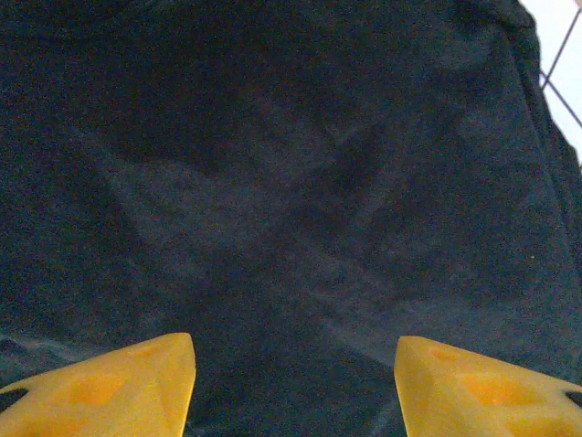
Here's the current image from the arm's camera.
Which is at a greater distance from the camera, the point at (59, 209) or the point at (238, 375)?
point at (238, 375)
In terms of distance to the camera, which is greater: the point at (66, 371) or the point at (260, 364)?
point at (260, 364)
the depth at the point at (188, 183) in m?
0.219
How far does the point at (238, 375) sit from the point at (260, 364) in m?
0.016
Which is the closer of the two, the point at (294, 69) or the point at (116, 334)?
point at (116, 334)
